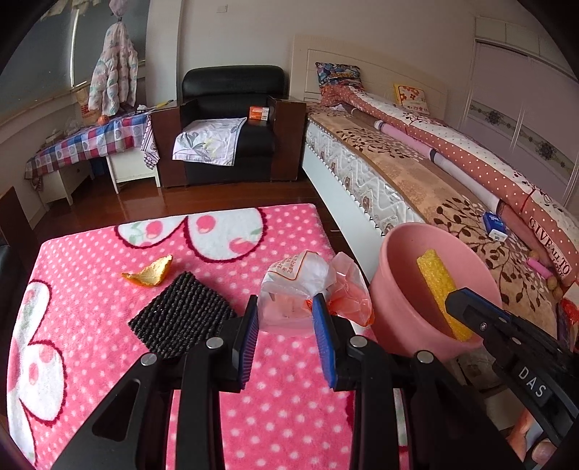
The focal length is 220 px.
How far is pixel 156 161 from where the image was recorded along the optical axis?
1.096 metres

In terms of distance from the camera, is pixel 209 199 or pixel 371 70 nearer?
pixel 209 199

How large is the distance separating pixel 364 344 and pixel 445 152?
31.05 inches

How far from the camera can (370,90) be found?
59.29 inches

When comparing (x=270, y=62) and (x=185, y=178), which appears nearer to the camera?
(x=185, y=178)

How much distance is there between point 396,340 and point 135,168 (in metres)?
1.602

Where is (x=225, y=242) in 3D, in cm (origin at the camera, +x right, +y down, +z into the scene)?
(-8.2, -0.3, 28.8)

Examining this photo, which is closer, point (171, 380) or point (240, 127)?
point (171, 380)

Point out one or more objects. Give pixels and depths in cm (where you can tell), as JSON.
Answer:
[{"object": "crumpled clear plastic bag", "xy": [295, 286]}, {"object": "bed", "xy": [398, 174], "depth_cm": 55.6}, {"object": "pink bin", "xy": [394, 307], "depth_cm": 21.8}, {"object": "pink polka-dot blanket", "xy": [91, 289]}, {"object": "black ribbed mat", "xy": [177, 320], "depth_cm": 18.9}, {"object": "yellow foam net", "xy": [440, 286]}]

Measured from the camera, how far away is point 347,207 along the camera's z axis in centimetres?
86.6

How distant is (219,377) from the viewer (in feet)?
0.211

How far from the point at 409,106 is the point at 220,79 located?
5.320 ft

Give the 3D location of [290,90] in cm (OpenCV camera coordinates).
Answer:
(1.7, -122.0, 146.0)

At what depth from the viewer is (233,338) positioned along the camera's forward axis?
8.4cm

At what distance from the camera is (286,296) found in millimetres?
116

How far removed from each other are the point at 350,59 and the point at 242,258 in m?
1.948

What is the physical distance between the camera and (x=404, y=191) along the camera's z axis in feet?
1.696

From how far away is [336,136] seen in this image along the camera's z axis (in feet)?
2.795
